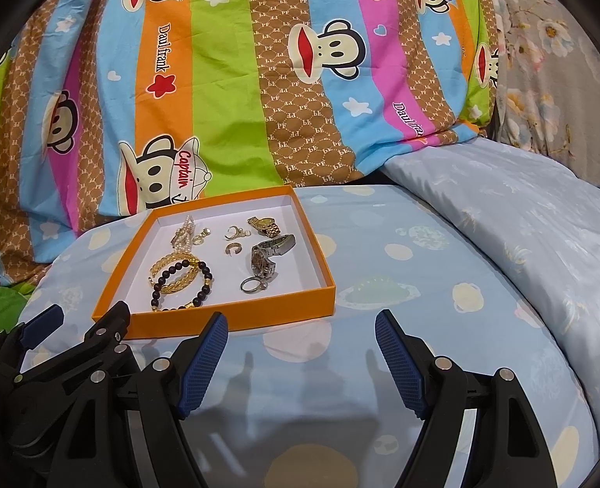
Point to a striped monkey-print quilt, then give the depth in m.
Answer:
(261, 89), 0.426 m

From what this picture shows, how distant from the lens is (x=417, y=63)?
19.48 inches

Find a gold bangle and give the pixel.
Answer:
[175,257]

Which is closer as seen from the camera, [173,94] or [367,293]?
[367,293]

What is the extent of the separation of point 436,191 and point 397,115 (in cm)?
30.6

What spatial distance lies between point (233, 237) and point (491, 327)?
285mm

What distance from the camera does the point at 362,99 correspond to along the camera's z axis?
46.7 centimetres

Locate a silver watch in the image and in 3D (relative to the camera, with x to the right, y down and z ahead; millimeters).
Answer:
(263,260), at (-32, 15, 212)

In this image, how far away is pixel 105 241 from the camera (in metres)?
0.300

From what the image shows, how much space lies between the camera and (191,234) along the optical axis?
0.955 feet

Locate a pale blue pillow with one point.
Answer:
[514,210]

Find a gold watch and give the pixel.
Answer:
(265,225)

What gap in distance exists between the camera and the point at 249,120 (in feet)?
1.386

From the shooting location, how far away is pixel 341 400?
0.125 meters

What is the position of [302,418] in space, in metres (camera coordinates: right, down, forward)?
(0.001, 0.103, 0.116)

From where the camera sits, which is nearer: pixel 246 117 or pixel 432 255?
pixel 432 255

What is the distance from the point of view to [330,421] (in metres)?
0.113

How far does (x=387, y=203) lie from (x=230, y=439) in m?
0.337

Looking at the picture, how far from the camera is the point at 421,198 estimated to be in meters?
0.339

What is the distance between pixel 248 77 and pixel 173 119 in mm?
180

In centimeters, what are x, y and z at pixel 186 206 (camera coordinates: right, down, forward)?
(-16.1, -5.4, 31.4)

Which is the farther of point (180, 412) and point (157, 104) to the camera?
point (157, 104)

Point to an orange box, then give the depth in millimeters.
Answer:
(238,311), 159 millimeters
